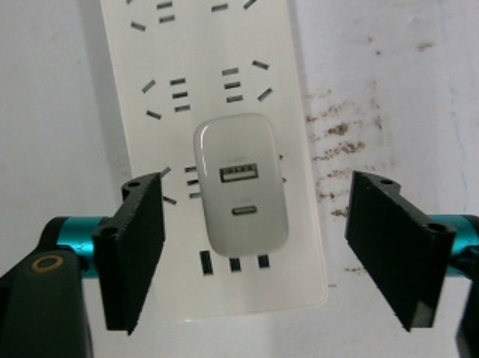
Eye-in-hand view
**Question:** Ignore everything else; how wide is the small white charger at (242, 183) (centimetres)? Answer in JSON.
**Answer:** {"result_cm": 3.6}

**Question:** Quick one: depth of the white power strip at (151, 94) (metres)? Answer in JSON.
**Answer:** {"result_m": 0.158}

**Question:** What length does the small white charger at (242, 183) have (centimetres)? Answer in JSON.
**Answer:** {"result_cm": 6.2}

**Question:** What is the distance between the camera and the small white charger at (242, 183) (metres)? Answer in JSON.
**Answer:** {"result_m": 0.143}

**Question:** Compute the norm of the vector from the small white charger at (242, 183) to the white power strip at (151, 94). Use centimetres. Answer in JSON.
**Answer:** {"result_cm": 6.2}

